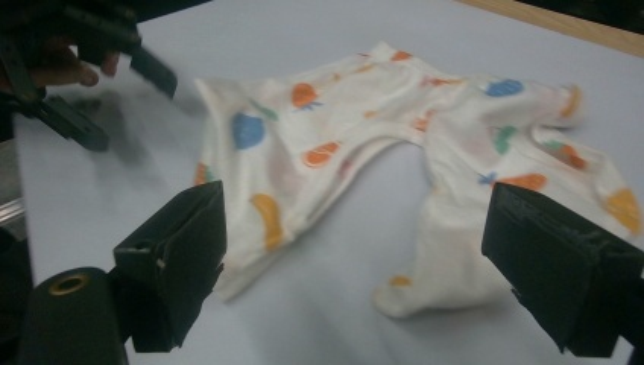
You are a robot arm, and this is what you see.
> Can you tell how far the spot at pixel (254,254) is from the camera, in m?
0.199 metres
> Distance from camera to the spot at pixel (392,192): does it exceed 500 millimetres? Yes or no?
no
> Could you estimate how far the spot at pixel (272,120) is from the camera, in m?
0.282 metres
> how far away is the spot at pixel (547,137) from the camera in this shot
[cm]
23.5 centimetres
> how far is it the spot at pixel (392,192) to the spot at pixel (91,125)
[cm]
20.1 centimetres
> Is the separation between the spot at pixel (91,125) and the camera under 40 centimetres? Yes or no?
yes
